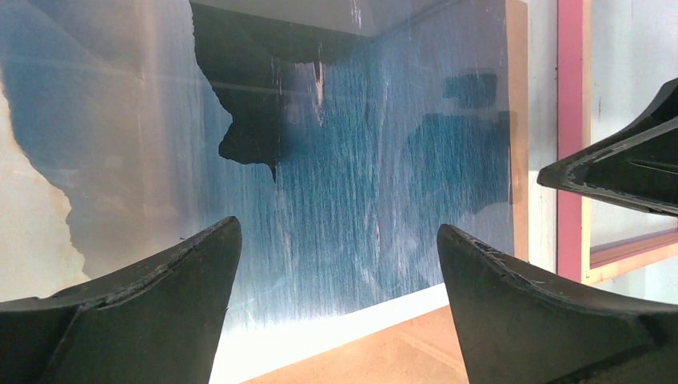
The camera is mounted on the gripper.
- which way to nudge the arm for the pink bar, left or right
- right
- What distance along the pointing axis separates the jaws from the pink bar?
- 178 millimeters
